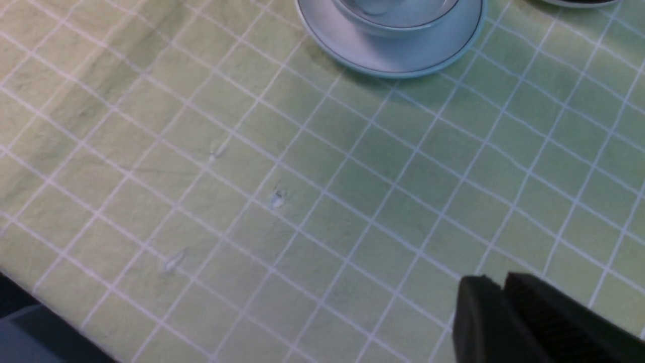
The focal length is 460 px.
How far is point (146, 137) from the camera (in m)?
0.393
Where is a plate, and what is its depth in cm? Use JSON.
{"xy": [410, 57], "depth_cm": 41.8}
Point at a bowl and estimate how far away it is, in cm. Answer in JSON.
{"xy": [415, 15], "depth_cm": 40.0}
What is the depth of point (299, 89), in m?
0.416
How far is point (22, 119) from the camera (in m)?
0.388
